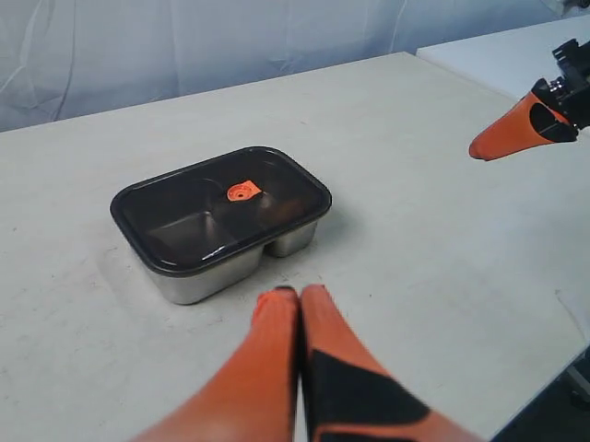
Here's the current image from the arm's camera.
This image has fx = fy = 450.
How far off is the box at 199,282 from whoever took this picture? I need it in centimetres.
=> 43.0cm
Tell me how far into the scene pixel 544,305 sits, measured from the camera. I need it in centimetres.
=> 49.9cm
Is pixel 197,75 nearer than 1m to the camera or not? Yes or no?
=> yes
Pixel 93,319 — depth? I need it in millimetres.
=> 434mm
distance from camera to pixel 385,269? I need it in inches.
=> 20.6in
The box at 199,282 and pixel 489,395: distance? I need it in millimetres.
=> 282mm
